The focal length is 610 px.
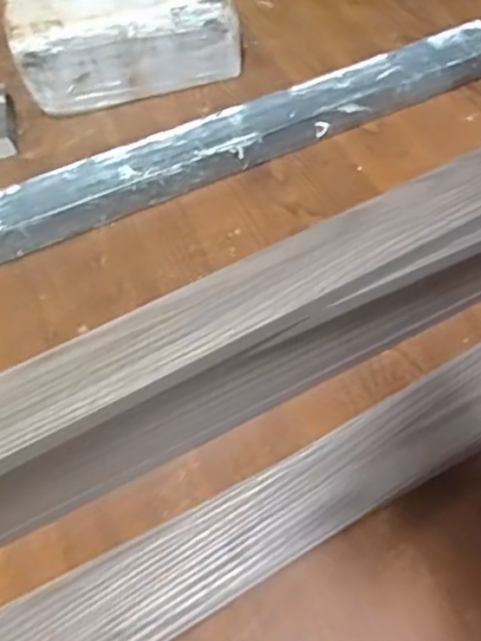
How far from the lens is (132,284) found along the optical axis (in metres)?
0.571

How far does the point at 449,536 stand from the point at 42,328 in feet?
1.238

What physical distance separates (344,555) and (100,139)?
0.514m

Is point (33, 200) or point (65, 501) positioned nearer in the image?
point (65, 501)

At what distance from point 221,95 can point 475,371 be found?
479 mm

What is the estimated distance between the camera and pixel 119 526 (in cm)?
45.0

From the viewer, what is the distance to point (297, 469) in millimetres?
368

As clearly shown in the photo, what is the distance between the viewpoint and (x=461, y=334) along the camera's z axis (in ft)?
1.575

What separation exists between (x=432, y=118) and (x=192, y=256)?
12.36 inches

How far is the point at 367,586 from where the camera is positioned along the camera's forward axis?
391 millimetres

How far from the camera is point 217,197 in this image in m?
0.620

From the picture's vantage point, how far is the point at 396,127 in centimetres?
64.2

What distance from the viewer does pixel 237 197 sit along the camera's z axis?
2.020 ft

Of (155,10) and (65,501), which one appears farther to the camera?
(155,10)

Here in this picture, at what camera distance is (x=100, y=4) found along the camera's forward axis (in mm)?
671

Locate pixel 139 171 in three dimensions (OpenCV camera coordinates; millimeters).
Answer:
(-90, -144, 604)

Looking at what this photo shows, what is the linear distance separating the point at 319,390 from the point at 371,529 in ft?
0.371

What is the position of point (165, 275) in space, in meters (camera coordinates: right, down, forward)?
(-0.062, -0.042, 0.570)

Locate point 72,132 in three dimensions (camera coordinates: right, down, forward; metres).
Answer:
(-0.179, -0.210, 0.712)

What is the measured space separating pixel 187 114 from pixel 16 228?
0.775 feet
